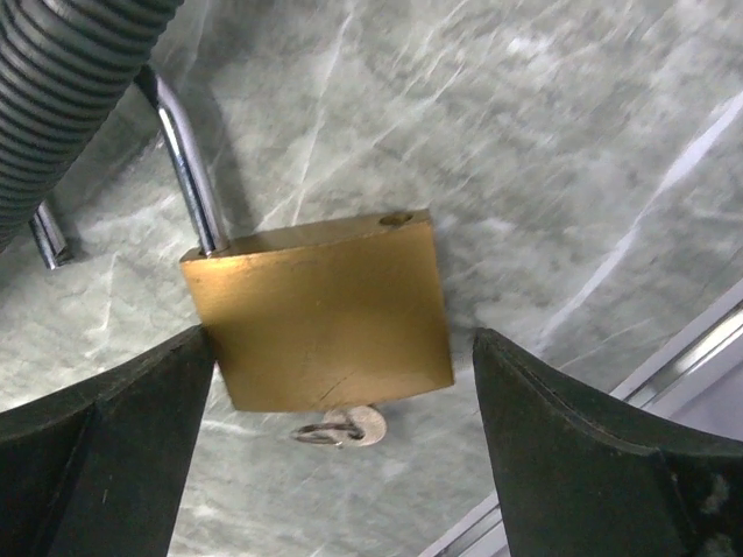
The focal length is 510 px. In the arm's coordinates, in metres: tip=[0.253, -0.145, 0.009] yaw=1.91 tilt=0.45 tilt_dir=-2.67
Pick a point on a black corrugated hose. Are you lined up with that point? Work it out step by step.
Black corrugated hose: at (58, 56)
Spot straight below the gripper: (341, 338)
Error right in the picture ≈ -0.047 m
Error up in the picture ≈ 0.078 m
Picture right, in the arm's axes = (cos(yaw), sin(yaw)) = (cos(1.91), sin(1.91)) = (-0.333, 0.943)
Picture up, in the arm's axes = (-sin(yaw), cos(yaw)) = (-0.943, -0.333)
Move = error right × picture right + error up × picture up = -0.047 × (-0.333, 0.943) + 0.078 × (-0.943, -0.333) = (-0.058, -0.070) m
Goal = tip + move = (0.253, -0.145) + (-0.058, -0.070) = (0.195, -0.215) m
Distance to move = √((-0.058)² + (-0.070)²) = 0.091 m
Lined up (within 0.02 m)? 0.091 ≥ 0.02, so no
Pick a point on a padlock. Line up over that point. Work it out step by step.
Padlock: at (319, 300)
Spot straight below the gripper: (341, 338)
Error right in the picture ≈ -0.003 m
Error up in the picture ≈ 0.020 m
Picture right, in the arm's axes = (cos(yaw), sin(yaw)) = (cos(1.91), sin(1.91)) = (-0.333, 0.943)
Picture up, in the arm's axes = (-sin(yaw), cos(yaw)) = (-0.943, -0.333)
Move = error right × picture right + error up × picture up = -0.003 × (-0.333, 0.943) + 0.020 × (-0.943, -0.333) = (-0.018, -0.009) m
Goal = tip + move = (0.253, -0.145) + (-0.018, -0.009) = (0.235, -0.154) m
Distance to move = √((-0.018)² + (-0.009)²) = 0.02012 m
Lined up before moving (within 0.02 m)? 0.02012 ≥ 0.02, so no
